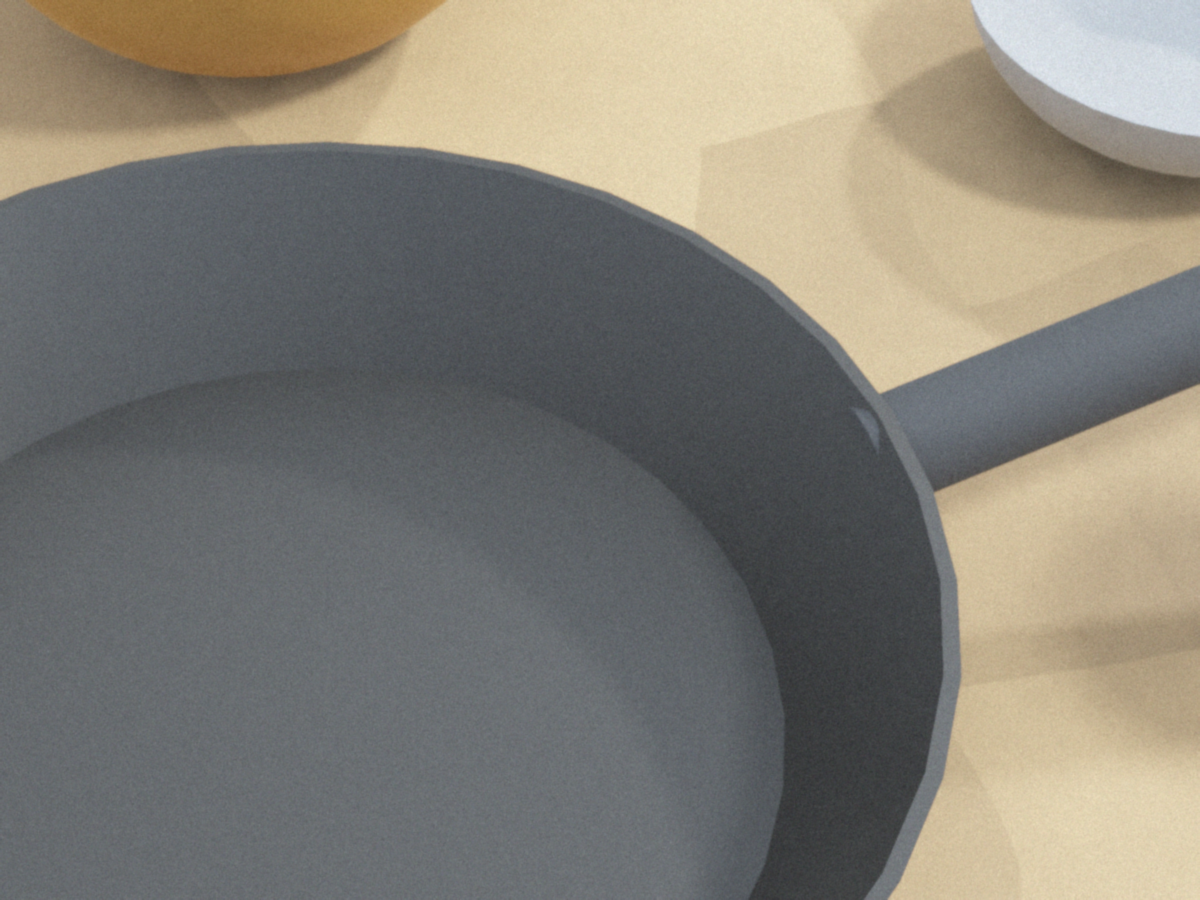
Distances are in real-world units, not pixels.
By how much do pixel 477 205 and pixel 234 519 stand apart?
83mm

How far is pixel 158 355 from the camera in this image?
445 millimetres

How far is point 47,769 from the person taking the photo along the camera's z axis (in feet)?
1.248

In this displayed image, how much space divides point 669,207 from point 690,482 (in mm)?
97

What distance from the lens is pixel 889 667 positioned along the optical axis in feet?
1.191

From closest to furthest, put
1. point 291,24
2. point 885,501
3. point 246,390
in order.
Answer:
point 885,501, point 246,390, point 291,24

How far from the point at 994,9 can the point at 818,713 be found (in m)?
0.221

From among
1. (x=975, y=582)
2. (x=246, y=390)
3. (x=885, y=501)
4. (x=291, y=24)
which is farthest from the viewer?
(x=291, y=24)

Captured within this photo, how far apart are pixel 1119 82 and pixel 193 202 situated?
0.781 ft

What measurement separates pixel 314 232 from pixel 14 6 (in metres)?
0.159

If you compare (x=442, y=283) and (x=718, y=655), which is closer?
(x=718, y=655)

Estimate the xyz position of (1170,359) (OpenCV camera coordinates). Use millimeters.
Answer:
(108, -17, 392)

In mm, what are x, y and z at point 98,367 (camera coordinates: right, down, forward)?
(-107, -18, 441)

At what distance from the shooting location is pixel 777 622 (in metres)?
0.401

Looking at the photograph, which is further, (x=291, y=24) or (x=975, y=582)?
(x=291, y=24)

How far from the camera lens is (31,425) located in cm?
43.6

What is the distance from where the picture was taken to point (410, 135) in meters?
0.514

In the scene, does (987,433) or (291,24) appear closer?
(987,433)

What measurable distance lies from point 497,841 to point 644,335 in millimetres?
114

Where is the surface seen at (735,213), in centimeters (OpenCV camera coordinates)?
(3.2, -5.7, 49.5)

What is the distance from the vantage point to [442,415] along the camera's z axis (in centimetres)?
44.3

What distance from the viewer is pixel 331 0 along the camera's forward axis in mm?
474

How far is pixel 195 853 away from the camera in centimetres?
36.9
